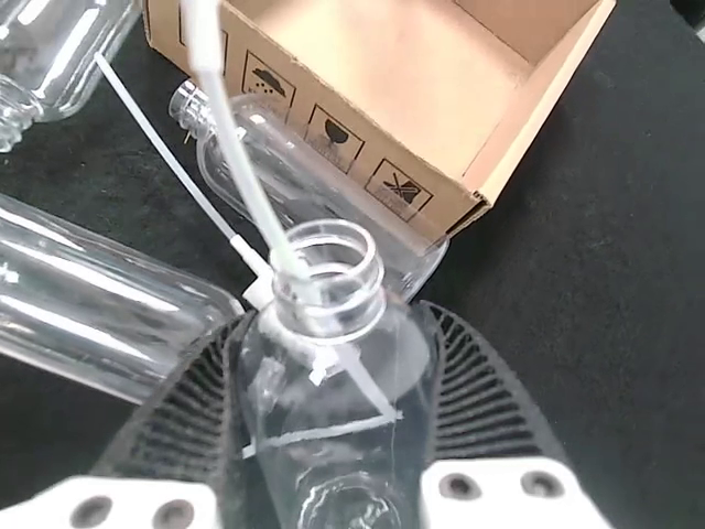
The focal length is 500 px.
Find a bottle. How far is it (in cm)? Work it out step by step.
Pixel: (336, 364)
Edge pixels: (238, 374), (432, 374)
Size in pixels = 432 - 238 = 194 px
Real size: about 4.5 cm
Distance from the camera = focal length * real size / size in pixels = 500 * 4.5 / 194 = 11.6 cm
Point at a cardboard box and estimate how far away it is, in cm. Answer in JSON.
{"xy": [424, 96], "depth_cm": 25.1}
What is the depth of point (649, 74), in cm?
31.8
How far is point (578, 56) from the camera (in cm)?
21.1
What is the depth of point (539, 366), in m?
0.21
